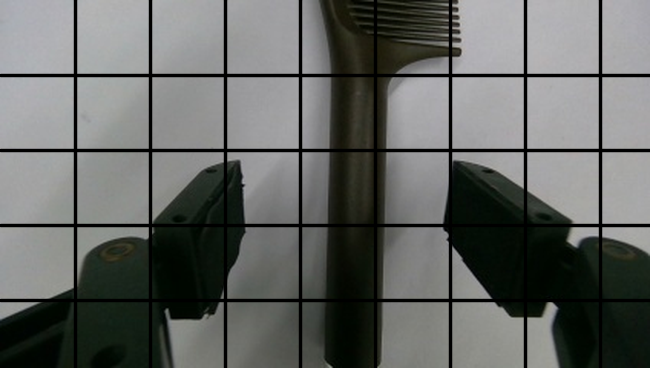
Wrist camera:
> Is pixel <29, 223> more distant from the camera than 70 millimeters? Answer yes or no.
yes
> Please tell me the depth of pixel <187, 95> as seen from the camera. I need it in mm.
I'd say 116 millimeters.
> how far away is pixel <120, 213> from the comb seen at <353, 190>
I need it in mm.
The distance is about 83 millimeters.
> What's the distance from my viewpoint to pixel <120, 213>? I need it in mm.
I'd estimate 117 millimeters.
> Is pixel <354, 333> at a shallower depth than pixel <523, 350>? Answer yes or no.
yes
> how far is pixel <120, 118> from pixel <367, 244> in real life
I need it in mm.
Close to 95 millimeters.
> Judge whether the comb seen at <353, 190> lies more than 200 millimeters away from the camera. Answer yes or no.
no
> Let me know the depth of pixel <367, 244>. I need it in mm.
Estimated at 106 millimeters.
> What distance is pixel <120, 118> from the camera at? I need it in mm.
115 millimeters.
